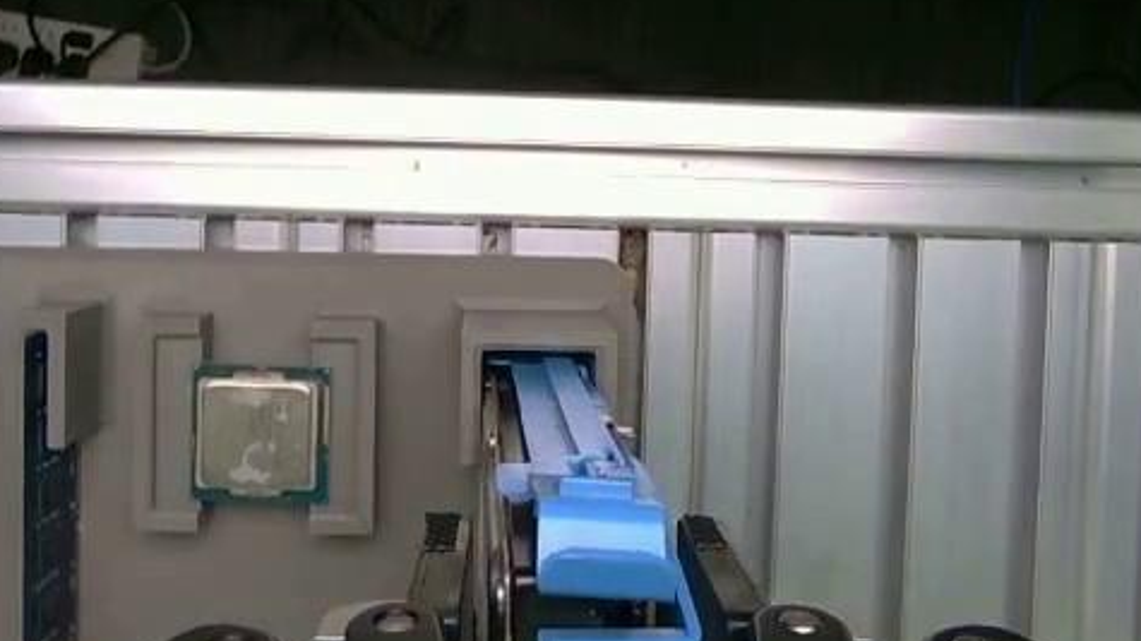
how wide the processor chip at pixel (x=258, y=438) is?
3.6cm
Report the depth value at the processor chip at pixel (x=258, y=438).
25.3cm
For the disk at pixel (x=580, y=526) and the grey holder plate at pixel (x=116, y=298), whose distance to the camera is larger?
The grey holder plate
